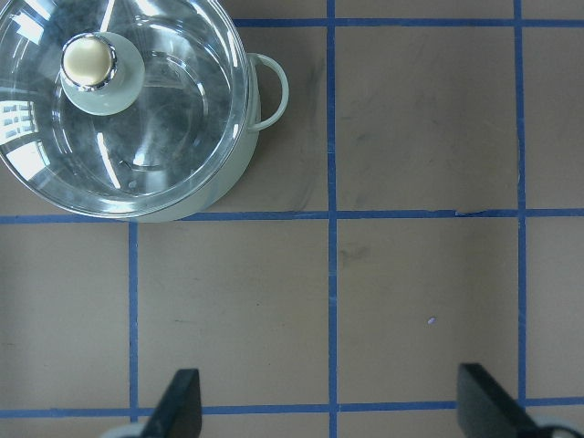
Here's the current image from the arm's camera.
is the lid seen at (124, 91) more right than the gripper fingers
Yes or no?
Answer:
No.
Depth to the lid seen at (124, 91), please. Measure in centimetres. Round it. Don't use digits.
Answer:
Thirty-four centimetres.
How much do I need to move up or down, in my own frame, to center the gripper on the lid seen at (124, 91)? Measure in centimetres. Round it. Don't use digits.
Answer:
Up: fifteen centimetres.
